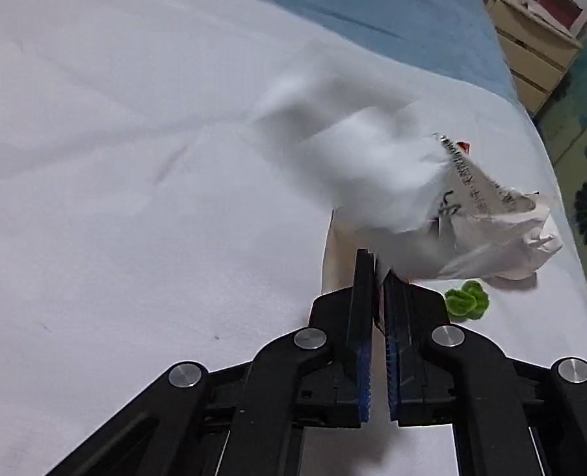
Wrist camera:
Distance, the spot at <213, 326> to the spot at <485, 138>? [mm] Roughly is fine.
356
Which has the larger depth value, the spot at <450, 113> or the spot at <103, 161>?
spot at <450, 113>
Under 1000 mm from the camera, the spot at <220, 7>? Yes or no?
yes
